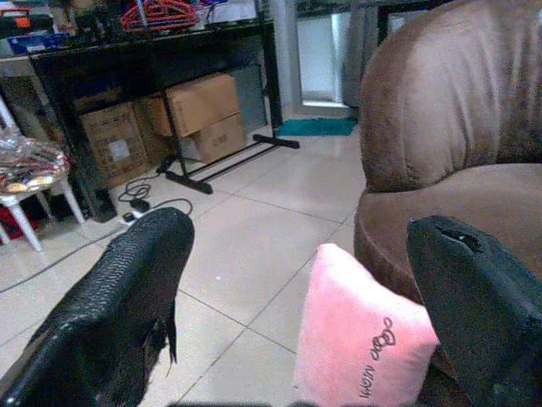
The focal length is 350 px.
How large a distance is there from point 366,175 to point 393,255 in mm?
219

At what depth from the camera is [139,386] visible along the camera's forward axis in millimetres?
69

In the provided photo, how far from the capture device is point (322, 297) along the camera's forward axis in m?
0.60

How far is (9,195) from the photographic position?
1247 mm

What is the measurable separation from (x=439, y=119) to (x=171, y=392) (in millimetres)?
840

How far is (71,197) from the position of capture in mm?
1450

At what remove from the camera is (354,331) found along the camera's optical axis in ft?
1.74

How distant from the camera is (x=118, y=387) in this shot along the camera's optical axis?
63 mm

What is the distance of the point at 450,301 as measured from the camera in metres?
0.08

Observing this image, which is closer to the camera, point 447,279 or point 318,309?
point 447,279

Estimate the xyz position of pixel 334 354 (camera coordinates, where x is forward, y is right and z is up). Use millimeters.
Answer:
(555, 94, -243)

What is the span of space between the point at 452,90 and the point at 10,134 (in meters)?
1.43

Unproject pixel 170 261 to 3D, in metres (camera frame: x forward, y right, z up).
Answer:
(0.081, -0.025, -0.014)

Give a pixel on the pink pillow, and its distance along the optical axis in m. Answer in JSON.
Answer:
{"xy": [360, 340], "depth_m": 0.519}

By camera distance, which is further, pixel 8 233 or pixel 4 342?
pixel 8 233

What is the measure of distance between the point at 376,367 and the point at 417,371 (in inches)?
2.18

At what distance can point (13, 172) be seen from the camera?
1249 mm

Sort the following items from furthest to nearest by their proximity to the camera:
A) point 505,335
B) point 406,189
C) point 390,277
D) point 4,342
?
1. point 4,342
2. point 406,189
3. point 390,277
4. point 505,335
